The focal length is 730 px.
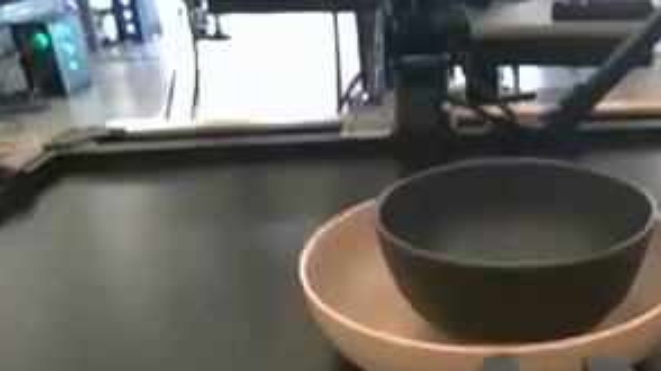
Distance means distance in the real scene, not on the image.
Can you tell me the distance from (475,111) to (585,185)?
0.367 m

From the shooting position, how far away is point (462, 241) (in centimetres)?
44.4

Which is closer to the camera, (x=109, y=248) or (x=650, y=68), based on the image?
(x=109, y=248)

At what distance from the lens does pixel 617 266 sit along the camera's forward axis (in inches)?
12.85

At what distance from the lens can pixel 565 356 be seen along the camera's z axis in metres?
0.300

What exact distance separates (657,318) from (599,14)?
0.849 m

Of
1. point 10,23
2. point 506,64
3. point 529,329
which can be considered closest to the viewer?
point 529,329

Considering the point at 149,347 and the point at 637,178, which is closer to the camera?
the point at 149,347

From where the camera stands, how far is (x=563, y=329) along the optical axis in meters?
0.338

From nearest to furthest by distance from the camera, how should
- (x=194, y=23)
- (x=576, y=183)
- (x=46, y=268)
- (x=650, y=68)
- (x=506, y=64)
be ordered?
(x=576, y=183), (x=46, y=268), (x=650, y=68), (x=506, y=64), (x=194, y=23)

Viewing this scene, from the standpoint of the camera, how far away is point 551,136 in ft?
2.447

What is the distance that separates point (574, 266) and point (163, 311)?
0.941 ft

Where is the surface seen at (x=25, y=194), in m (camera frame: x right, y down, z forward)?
(-0.276, 0.012, 0.754)

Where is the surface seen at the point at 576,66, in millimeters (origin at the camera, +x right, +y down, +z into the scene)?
(361, -178, 1045)

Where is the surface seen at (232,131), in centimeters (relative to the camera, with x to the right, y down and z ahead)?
(-10.1, -5.7, 85.0)

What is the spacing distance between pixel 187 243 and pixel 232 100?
772mm

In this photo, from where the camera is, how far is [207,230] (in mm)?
622

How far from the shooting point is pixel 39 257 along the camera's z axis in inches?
24.13

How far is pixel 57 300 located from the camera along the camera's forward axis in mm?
535

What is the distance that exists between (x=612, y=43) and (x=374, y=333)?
831mm

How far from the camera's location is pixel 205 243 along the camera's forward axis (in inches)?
23.49

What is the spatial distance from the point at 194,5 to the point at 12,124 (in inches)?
151.97
